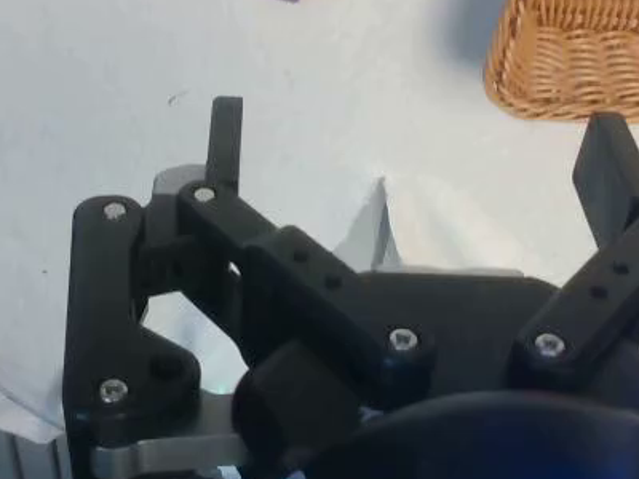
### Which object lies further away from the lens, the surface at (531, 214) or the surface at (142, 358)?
surface at (531, 214)

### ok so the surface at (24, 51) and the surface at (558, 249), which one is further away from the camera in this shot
surface at (558, 249)

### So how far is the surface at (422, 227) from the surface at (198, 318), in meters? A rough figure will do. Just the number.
0.21

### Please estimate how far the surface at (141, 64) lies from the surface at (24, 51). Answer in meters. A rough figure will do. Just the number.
0.07

